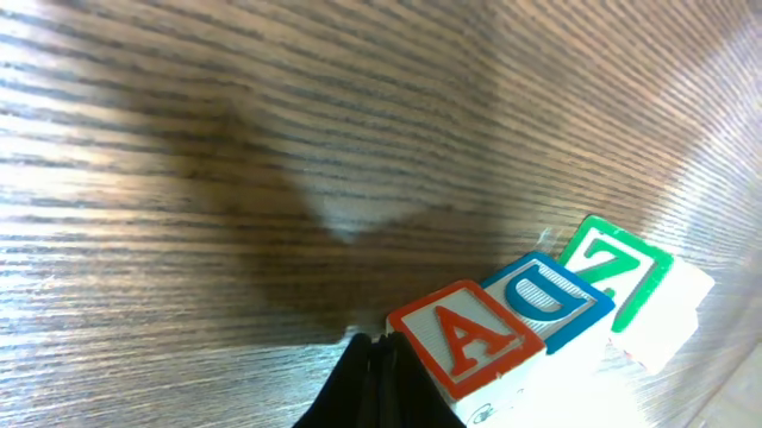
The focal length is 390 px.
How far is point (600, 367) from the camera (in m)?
0.235
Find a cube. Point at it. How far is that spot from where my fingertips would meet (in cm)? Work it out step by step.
Where the fingertips would meet: pixel (377, 351), depth ≈ 9.5 cm
Cube: pixel (480, 351), depth ≈ 9.2 cm
Ahead = object depth - fingertip depth = 9.2 - 9.5 = -0.3 cm
Right of the fingertips ≈ 2.5 cm
Down from the fingertips ≈ -0.1 cm
Straight-line distance = √(ahead² + right² + down²) = √((-0.3)² + 2.5² + (-0.1)²) = 2.5 cm
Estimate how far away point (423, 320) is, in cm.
9.9
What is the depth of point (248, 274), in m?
0.076
